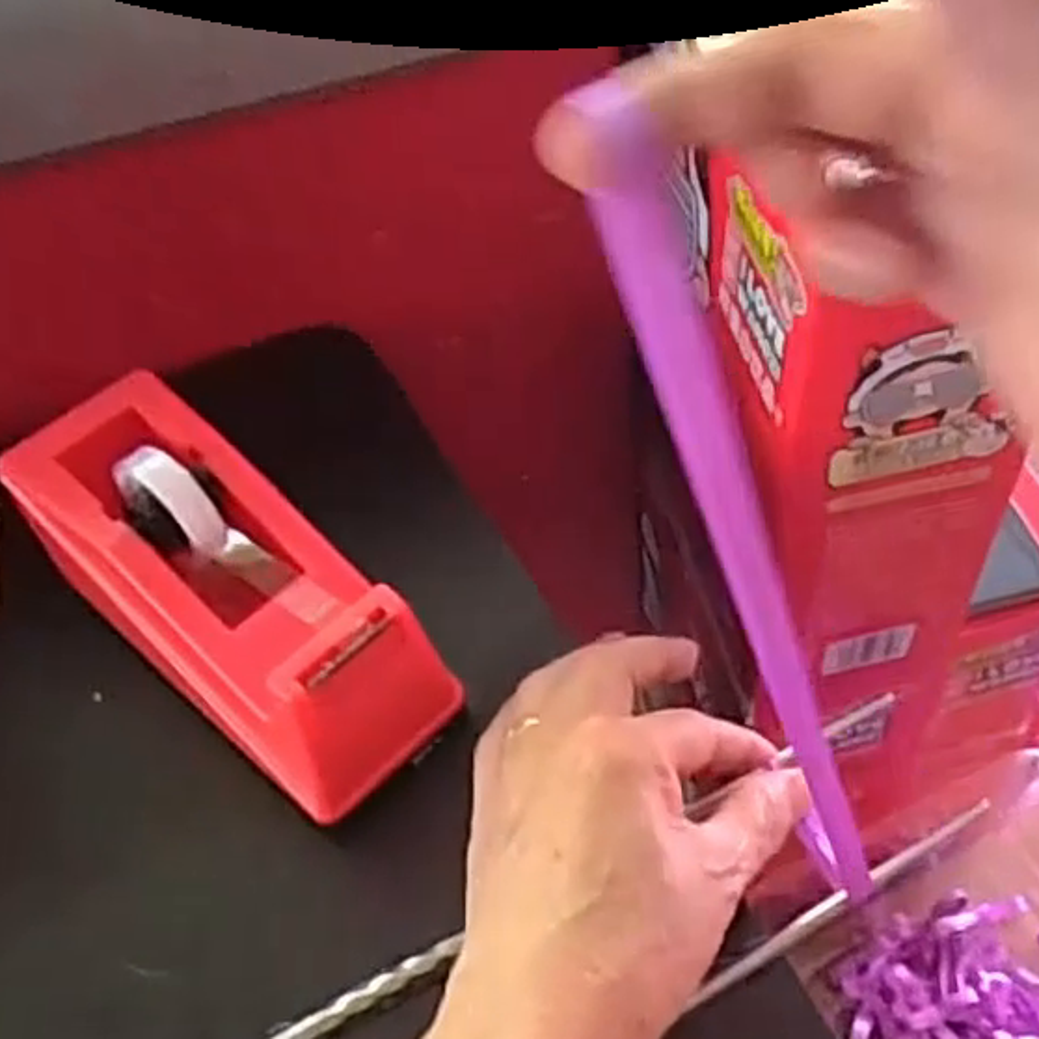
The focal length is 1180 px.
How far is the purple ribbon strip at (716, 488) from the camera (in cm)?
27.4
